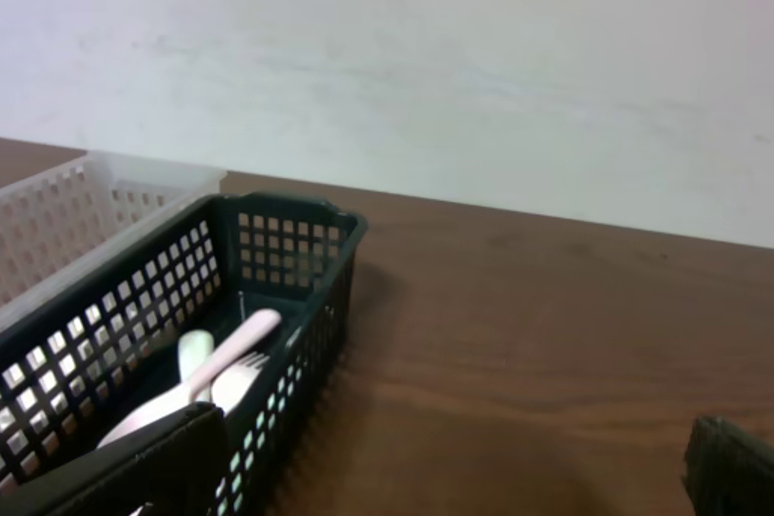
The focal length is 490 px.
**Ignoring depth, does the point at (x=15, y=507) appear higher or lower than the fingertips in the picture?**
In the picture, the point at (x=15, y=507) appears lower than the fingertips.

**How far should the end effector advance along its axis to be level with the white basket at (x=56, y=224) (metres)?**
Estimated 0.27 metres.

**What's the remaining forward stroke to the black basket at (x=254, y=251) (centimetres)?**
The black basket at (x=254, y=251): 29 centimetres.

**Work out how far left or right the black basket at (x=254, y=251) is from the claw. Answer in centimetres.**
Approximately 16 centimetres left.

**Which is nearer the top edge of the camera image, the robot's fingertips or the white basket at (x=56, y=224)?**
The white basket at (x=56, y=224) is closer to the top edge than the robot's fingertips.

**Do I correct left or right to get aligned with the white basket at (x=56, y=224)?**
Looks like left.

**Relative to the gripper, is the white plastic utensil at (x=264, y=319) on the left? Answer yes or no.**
Yes

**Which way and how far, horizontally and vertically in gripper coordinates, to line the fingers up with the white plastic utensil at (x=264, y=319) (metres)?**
It's 0.14 metres left and 0.12 metres down in the gripper's frame.

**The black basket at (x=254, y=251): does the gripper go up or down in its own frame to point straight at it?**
In the gripper's own frame, the vertical direction toward the black basket at (x=254, y=251) is down.

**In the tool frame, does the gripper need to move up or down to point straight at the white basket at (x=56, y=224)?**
To aim directly at the white basket at (x=56, y=224), the end effector must shift, in its own frame, down.

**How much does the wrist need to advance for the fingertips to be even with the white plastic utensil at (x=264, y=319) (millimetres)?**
About 247 millimetres along the axis.

